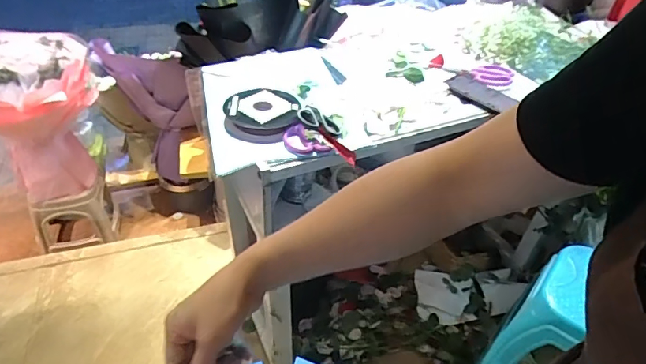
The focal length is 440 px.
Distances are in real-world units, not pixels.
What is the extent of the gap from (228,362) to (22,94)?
1.242 metres

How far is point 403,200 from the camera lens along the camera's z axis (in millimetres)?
376

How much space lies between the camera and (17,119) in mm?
1286

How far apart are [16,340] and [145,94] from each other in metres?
0.853

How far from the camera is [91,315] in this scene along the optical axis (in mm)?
1365

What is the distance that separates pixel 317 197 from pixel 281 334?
1.326 ft

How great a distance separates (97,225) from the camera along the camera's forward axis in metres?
1.637

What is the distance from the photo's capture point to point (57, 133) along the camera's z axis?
148.3cm

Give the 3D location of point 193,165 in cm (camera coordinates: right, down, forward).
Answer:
(-44.7, -5.7, 152.1)

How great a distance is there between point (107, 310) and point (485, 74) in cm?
128.6

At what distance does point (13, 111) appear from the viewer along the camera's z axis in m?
1.256

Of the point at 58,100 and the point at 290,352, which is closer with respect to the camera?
the point at 290,352

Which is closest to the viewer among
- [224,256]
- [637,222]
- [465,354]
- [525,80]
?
[637,222]

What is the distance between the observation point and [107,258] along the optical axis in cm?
151.6

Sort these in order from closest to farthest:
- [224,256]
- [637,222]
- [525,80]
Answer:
[637,222] → [525,80] → [224,256]

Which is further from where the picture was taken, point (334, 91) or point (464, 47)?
point (464, 47)

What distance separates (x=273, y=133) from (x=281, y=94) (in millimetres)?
115

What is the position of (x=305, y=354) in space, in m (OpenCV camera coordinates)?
(-0.049, 0.485, 1.252)

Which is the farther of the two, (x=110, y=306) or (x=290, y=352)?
(x=110, y=306)

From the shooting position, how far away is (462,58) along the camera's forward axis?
1109 millimetres

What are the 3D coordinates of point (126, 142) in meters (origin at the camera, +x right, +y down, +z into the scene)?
(-0.913, -0.184, 2.040)

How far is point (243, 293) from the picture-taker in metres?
0.400

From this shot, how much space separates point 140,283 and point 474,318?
1083 millimetres
